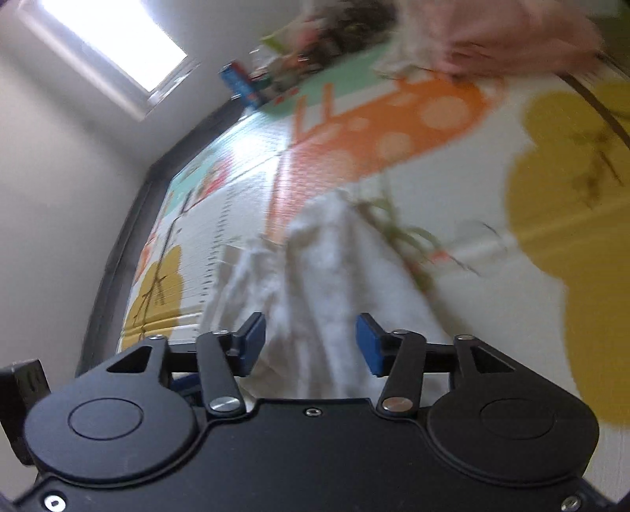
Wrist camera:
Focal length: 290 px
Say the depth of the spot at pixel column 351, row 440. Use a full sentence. The camera is separated from the spot at pixel column 351, row 440 by 1.8 inches.
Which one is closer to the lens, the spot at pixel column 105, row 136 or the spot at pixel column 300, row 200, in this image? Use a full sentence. Between the spot at pixel column 105, row 136 and the spot at pixel column 300, row 200, the one that comes first in depth is the spot at pixel column 300, row 200.
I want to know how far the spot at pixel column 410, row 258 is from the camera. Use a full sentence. The spot at pixel column 410, row 258 has a depth from the camera of 10.4 inches.
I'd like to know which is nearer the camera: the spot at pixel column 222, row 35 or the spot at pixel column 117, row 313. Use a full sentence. Depth-wise, of the spot at pixel column 222, row 35 and the spot at pixel column 117, row 313, the nearer is the spot at pixel column 222, row 35.
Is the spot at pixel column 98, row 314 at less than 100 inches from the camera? Yes
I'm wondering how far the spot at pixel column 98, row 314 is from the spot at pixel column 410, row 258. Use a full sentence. The distance of the spot at pixel column 410, row 258 from the spot at pixel column 98, row 314 is about 63.4 inches.
